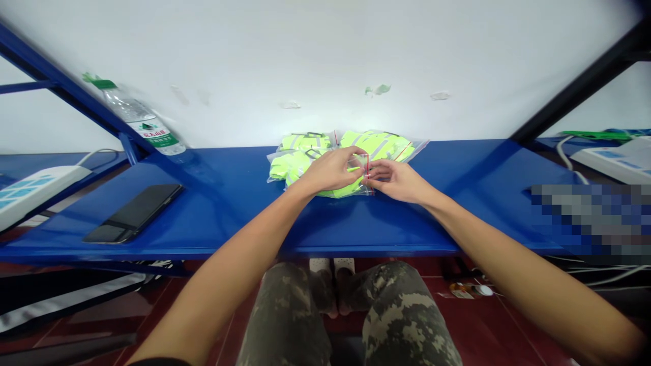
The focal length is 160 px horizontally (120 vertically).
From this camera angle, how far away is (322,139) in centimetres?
44.2

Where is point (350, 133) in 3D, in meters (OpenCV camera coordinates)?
(0.069, -0.176, 0.425)

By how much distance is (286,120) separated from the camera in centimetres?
43.9

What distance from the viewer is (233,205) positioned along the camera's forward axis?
606 millimetres

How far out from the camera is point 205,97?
388 mm

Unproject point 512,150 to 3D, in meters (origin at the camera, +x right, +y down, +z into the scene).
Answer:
(0.598, -0.140, 0.508)

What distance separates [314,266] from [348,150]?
2.872ft

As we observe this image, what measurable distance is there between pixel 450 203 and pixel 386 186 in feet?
0.290

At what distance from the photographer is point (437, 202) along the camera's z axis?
0.223 m

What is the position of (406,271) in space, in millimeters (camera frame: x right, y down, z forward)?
(218, 314, 429)

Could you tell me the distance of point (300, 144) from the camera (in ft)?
1.412

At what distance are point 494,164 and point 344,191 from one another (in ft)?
1.954

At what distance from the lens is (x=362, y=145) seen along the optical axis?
37.8cm

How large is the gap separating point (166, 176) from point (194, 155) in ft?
0.538

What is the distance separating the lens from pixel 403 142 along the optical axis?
1.208 feet

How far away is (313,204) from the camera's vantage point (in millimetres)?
373

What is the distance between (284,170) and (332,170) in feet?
0.469
